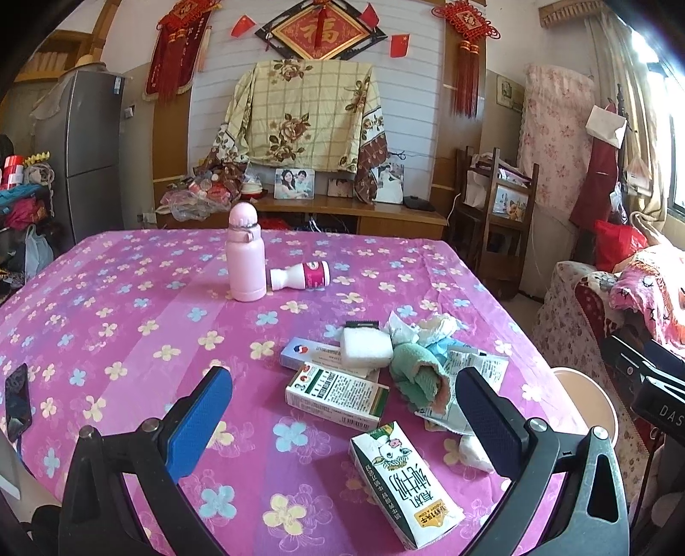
If I drew a straight line from the pink flowered cloth seen at <129, 308> to the green cloth seen at <418, 374>, how long would it be?
19.9 inches
In this picture, how far from the camera is the pink flowered cloth seen at <129, 308>?
15.1 inches
What's the distance from my viewpoint to the pink flask seen at <245, 255>?
16.0 inches
i need the depth for the green cloth seen at <418, 374>
9.7 inches
Can you tell how far the milk carton seen at <405, 471> is from the camera?
6.9 inches
Depth reading at the pink label seen at <314, 275>?
18.9 inches
